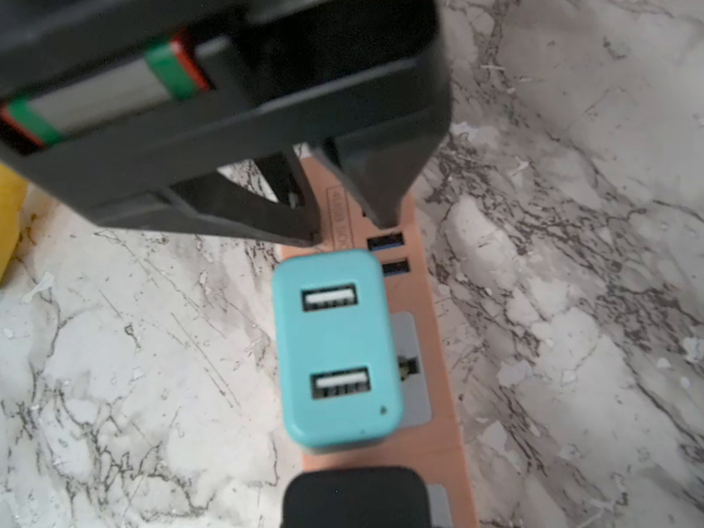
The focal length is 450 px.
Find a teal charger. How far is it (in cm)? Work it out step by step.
Location: (335, 348)
Opposite edges: (324, 253), (348, 446)
Size in pixels = sqrt((348 - 324)**2 + (446 - 253)**2) = 194 px
True size ~ 4.0 cm
Depth = focal length * true size / size in pixels = 450 * 4.0 / 194 = 9.3 cm
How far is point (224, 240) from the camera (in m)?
0.194
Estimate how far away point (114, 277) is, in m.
0.193
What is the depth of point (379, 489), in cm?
8.8
